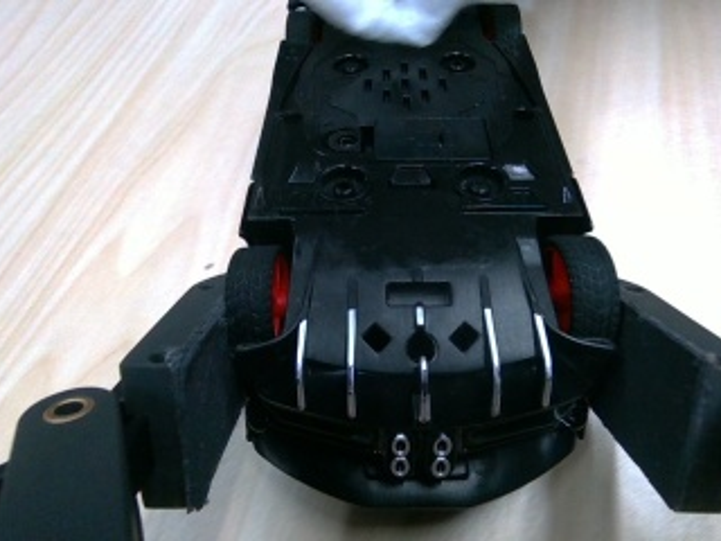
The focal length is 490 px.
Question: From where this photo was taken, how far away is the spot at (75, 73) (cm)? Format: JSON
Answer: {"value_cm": 20.1}

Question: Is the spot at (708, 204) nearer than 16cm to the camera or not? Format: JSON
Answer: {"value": true}

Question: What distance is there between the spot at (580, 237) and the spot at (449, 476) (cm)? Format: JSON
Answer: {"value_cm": 4.5}

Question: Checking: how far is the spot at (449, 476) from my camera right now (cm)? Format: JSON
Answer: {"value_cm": 7.8}

